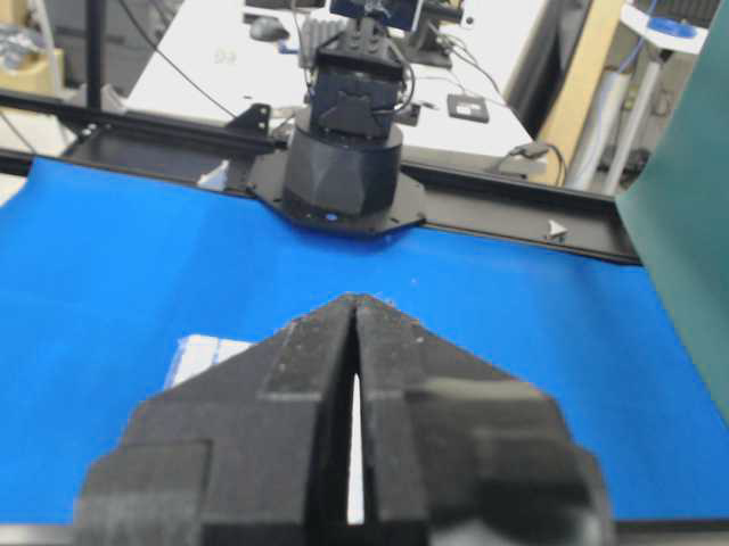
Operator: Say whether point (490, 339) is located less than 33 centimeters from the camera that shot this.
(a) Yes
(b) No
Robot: b
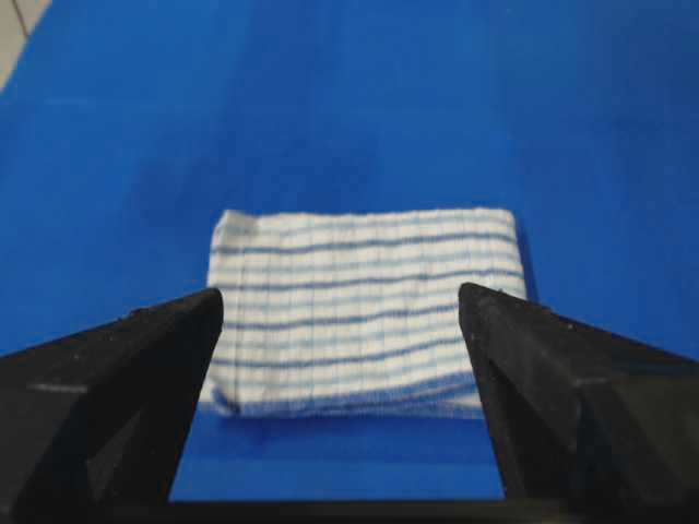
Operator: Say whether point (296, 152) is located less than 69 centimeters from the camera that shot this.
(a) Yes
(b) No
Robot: a
